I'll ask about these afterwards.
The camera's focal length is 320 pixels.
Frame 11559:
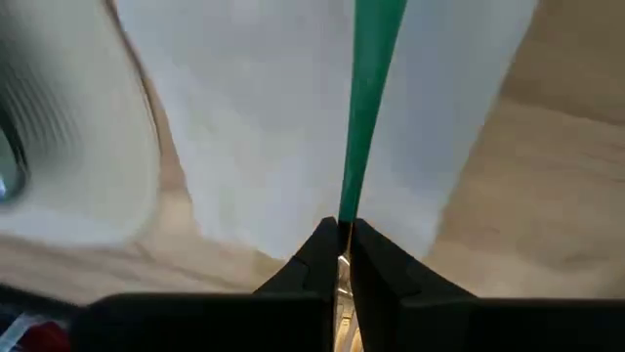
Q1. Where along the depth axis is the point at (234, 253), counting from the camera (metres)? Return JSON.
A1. {"value_m": 0.20}

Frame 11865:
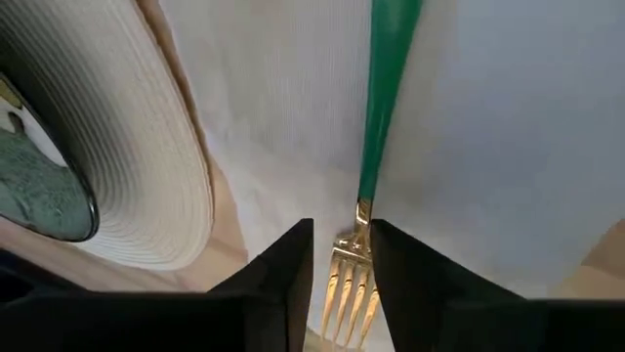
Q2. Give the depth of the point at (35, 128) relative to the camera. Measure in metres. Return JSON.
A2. {"value_m": 0.15}

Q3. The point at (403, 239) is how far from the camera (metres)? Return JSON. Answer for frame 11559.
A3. {"value_m": 0.15}

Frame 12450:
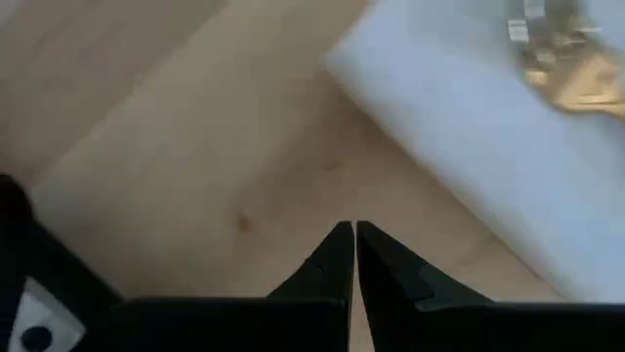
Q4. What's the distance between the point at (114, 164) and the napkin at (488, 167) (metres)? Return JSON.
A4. {"value_m": 0.15}

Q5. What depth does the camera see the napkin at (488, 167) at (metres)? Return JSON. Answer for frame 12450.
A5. {"value_m": 0.12}

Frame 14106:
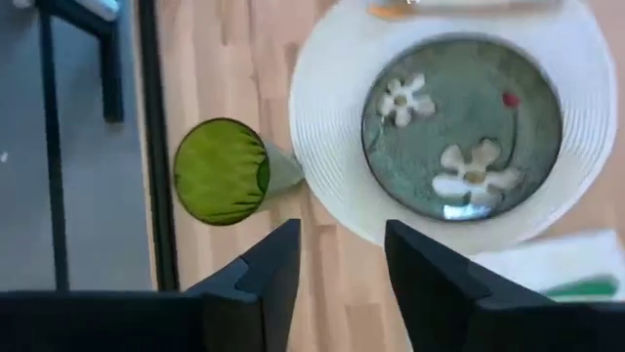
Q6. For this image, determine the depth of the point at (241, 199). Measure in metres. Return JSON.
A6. {"value_m": 0.27}

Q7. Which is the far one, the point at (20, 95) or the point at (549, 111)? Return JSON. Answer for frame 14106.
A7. {"value": "point at (20, 95)"}

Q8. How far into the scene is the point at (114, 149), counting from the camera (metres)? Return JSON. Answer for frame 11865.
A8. {"value_m": 0.15}

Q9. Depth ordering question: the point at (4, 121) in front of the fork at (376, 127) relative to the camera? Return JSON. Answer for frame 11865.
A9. {"value": false}

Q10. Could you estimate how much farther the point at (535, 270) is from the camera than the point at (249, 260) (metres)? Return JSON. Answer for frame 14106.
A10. {"value_m": 0.28}

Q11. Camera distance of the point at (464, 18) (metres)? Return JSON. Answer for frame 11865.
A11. {"value_m": 0.06}

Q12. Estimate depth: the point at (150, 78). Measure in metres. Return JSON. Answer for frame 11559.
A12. {"value_m": 0.12}

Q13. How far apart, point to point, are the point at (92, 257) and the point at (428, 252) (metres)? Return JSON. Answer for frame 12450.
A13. {"value_m": 0.14}

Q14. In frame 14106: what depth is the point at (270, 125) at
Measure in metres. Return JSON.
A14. {"value_m": 0.42}

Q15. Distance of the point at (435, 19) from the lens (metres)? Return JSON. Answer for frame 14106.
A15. {"value_m": 0.38}

